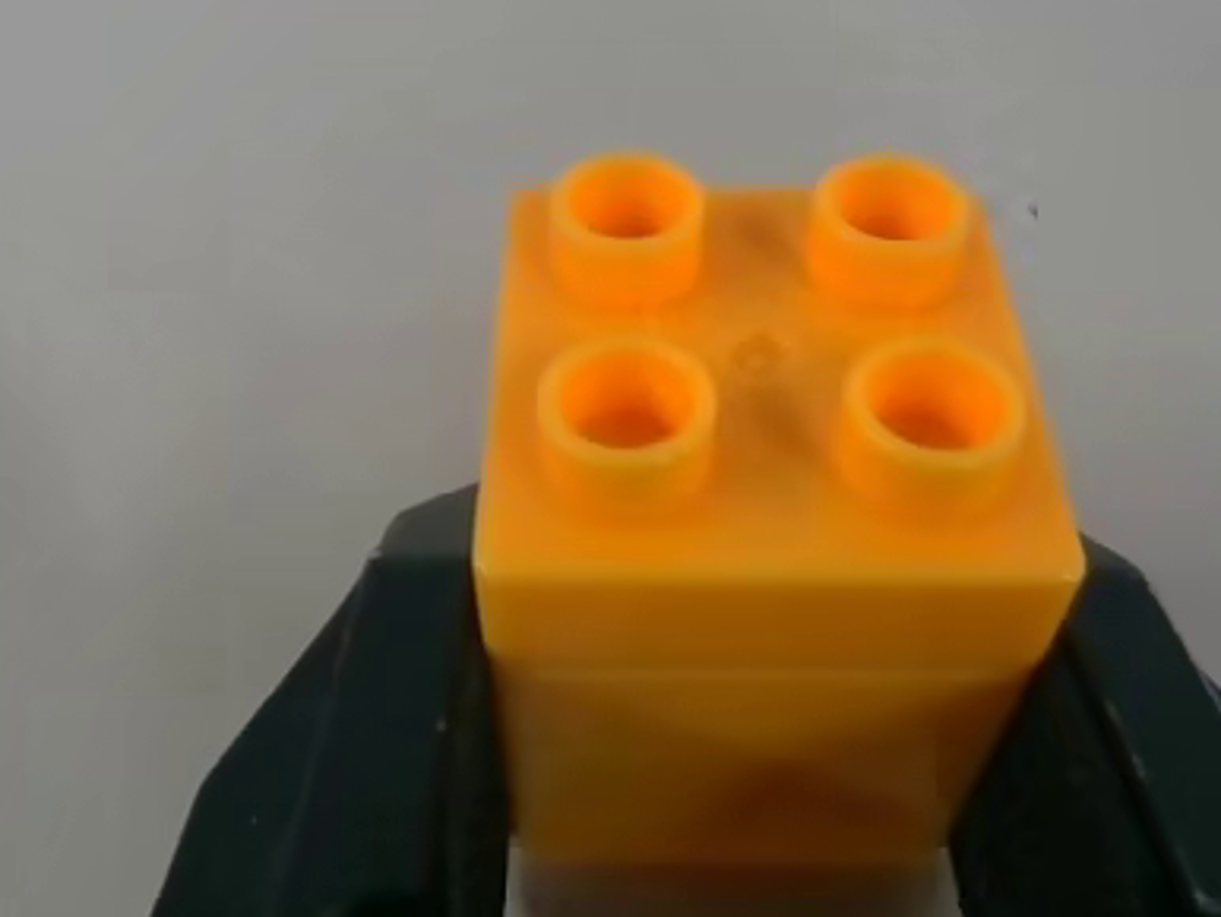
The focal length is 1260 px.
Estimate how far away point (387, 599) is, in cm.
7.0
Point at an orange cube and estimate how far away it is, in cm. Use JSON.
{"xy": [767, 516], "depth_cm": 6.7}
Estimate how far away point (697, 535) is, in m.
0.066
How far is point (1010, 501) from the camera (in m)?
0.067
